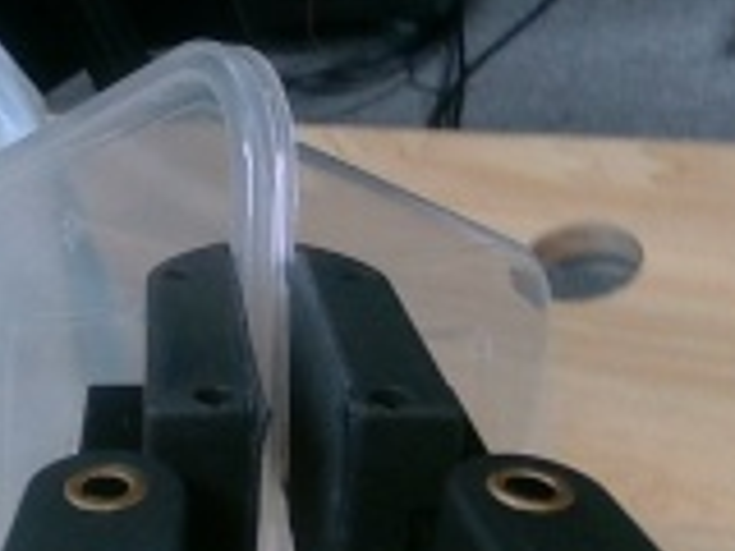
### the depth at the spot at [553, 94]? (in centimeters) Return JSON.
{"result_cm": 166}

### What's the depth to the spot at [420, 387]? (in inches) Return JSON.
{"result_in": 3}

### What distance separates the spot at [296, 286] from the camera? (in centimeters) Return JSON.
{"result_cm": 10}

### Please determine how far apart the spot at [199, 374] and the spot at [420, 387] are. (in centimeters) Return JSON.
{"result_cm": 2}

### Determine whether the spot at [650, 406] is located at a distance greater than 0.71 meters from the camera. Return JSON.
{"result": false}

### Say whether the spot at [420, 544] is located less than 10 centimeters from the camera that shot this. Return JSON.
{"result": true}

